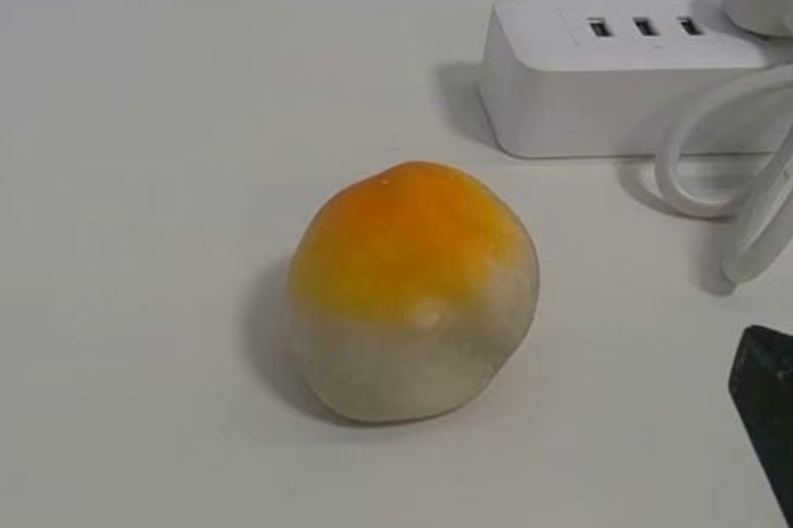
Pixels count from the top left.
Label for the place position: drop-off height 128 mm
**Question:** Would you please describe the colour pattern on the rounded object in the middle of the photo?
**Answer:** Its upper part is orange and yellow, fading into a translucent whitish lower part.

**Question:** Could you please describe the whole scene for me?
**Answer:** A rounded object with an orange top and a whitish lower part rests on a plain white surface. A white power strip with USB ports and a thick white cable are at the upper right. Part of a dark object is visible at the right edge.

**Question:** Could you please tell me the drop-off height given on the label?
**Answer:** The drop-off height given is 128 mm.

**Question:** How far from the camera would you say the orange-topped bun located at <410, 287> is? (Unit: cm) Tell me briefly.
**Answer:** Depth: 21 cm.

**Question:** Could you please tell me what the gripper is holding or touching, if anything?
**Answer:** The gripper doesn't appear to be holding or touching anything in this photo.

